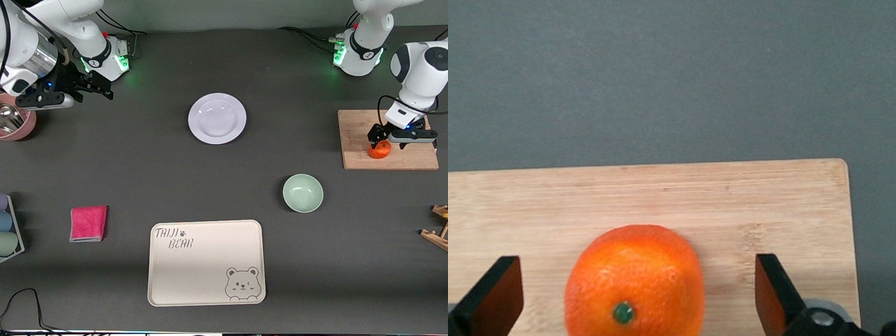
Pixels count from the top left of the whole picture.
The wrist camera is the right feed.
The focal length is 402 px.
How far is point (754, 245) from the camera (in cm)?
22.8
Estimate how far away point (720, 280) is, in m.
0.227
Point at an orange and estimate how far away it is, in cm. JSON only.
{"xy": [635, 297], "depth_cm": 17.2}
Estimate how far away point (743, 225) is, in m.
0.230
